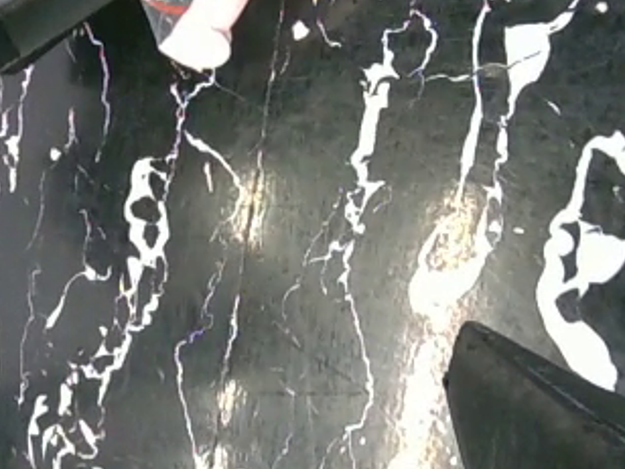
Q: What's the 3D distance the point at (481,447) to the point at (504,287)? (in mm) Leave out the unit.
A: 116
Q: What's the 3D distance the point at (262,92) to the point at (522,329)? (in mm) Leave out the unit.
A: 122
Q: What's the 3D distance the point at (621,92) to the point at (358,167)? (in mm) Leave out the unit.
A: 83
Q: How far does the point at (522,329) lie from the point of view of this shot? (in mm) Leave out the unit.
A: 242
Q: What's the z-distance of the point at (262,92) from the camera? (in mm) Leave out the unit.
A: 289
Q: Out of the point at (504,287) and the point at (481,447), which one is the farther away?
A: point at (504,287)
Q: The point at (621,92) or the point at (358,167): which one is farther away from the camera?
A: point at (358,167)
